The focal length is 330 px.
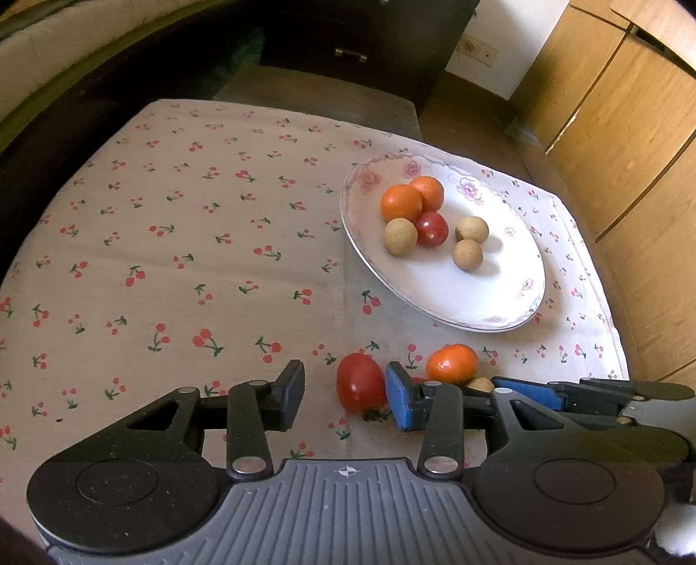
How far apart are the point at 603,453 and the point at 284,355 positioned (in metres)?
0.169

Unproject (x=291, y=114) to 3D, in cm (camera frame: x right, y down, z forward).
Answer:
(-6.4, -20.5, 32.9)

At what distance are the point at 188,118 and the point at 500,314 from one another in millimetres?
361

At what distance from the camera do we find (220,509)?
1.81 inches

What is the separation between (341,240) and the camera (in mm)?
250

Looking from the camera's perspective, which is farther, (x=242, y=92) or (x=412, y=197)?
(x=242, y=92)

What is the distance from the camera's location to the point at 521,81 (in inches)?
41.59

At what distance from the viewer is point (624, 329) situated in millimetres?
581

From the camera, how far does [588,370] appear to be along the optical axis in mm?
251

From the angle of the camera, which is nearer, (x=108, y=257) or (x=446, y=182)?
(x=108, y=257)

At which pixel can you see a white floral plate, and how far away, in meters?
(513, 278), 0.261 meters

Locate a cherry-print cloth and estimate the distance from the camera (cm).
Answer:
(174, 244), 20.5 cm

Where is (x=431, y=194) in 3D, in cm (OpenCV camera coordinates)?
(7.1, -8.4, 26.0)

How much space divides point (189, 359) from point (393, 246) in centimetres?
16.0

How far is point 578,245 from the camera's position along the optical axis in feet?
1.163

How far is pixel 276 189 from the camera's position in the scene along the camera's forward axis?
261mm

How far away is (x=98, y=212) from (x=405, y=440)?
0.278m

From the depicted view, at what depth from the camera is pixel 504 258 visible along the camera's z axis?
27.8 centimetres

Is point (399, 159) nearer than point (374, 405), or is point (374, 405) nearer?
point (374, 405)
